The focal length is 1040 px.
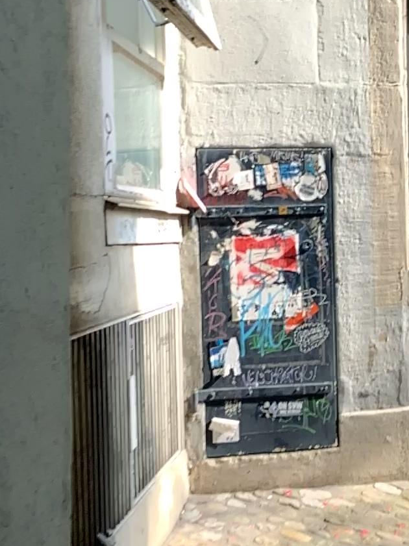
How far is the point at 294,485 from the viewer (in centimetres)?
419

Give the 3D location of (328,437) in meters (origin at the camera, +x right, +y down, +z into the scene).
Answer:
(0.52, 0.69, 4.35)

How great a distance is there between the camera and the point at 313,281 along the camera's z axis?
4.29 metres

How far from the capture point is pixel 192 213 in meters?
4.17

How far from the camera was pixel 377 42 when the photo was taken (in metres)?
4.31

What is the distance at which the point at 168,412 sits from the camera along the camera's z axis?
12.7 ft

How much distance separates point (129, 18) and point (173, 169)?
2.41 ft

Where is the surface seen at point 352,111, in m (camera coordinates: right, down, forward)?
(0.62, -0.68, 4.30)

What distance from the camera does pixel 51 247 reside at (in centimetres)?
251

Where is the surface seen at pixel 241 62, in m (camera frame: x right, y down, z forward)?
(0.15, -0.85, 4.18)

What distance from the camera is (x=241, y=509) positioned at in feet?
13.0

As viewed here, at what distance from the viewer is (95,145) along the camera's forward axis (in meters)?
2.94

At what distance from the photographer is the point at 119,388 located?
3255 millimetres
